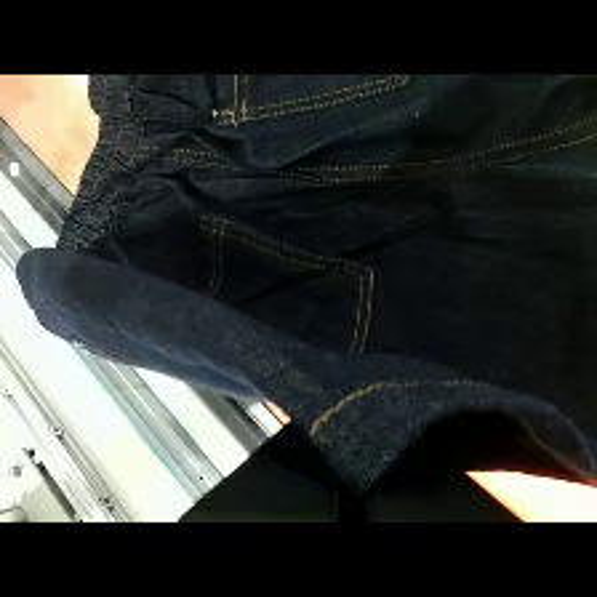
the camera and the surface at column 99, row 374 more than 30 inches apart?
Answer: no
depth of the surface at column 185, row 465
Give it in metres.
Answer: The range from the camera to the surface at column 185, row 465 is 0.389 metres.
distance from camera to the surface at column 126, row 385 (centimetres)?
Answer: The surface at column 126, row 385 appears at a camera distance of 40.8 centimetres.
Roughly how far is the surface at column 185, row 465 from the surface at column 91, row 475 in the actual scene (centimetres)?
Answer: In the real scene, the surface at column 185, row 465 and the surface at column 91, row 475 are separated by 7.4 centimetres, point to point.
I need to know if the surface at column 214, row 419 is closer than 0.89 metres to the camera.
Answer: yes
